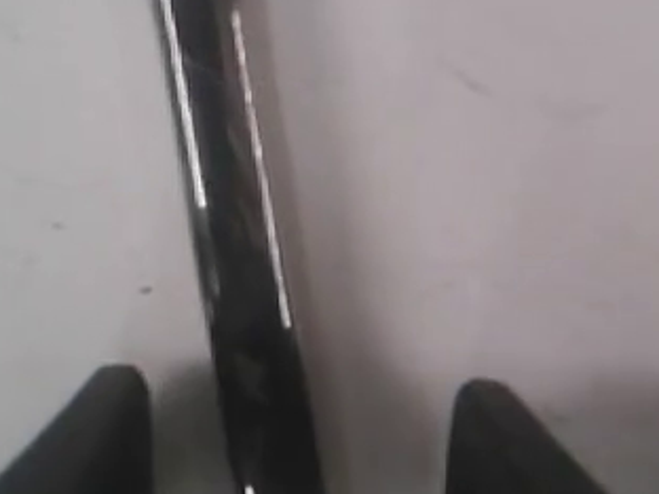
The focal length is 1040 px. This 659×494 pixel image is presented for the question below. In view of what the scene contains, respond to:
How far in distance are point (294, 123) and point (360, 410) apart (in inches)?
1.46

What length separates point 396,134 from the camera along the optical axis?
0.13 m

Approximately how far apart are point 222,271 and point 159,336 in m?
0.01

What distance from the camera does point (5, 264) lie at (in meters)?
0.13

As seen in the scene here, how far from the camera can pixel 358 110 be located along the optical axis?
13.1cm

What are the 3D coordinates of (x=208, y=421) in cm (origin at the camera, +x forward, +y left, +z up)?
(12.9, 1.5, -2.2)

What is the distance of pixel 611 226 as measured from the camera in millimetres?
136

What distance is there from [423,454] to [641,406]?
29 millimetres

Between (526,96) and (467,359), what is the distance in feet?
0.11

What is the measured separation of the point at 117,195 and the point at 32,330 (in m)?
0.02

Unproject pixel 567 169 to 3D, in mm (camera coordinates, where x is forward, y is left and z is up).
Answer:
(135, -31, 10)

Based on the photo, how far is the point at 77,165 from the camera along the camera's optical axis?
0.13 metres

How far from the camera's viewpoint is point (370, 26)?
0.13 metres

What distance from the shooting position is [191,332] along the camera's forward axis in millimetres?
129

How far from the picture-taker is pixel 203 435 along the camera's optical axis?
0.13m

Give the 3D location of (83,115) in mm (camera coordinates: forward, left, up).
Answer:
(126, 30, 16)

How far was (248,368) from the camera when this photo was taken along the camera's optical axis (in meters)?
0.13
